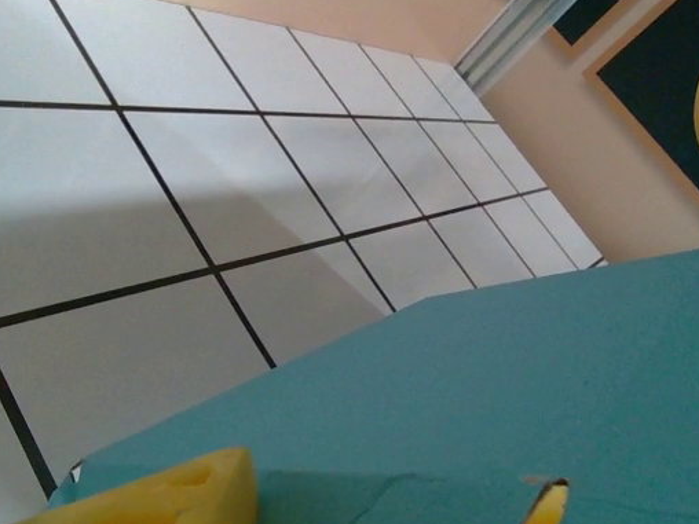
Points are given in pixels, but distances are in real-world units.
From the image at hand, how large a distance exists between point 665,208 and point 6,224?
62.9 centimetres

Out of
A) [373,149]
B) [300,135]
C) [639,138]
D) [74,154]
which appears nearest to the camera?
[74,154]

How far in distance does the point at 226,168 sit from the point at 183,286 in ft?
0.293

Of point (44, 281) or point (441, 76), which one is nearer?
point (44, 281)

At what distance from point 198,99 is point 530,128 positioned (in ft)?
1.585

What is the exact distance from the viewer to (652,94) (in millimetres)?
602

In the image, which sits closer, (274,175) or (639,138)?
(274,175)

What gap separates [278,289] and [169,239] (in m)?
0.057

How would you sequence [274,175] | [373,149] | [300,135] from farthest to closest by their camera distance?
[373,149]
[300,135]
[274,175]

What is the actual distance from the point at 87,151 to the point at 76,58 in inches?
2.56

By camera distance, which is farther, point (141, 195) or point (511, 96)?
point (511, 96)

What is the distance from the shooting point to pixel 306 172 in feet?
1.125

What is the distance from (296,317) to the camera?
0.264 metres

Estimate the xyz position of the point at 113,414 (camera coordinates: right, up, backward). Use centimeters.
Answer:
(-8.1, -5.2, -18.2)

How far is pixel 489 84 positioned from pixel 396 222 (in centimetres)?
40.0

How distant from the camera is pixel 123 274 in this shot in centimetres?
21.7

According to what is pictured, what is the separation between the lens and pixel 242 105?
343mm

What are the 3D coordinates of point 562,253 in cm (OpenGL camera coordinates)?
(20.9, 0.8, -53.9)

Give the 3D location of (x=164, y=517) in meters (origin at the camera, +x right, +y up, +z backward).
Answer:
(-0.024, -0.033, -0.069)

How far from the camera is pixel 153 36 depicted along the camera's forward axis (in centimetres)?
32.6

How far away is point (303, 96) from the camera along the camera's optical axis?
1.307ft

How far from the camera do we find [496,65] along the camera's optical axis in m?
0.682

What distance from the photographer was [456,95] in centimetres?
62.3
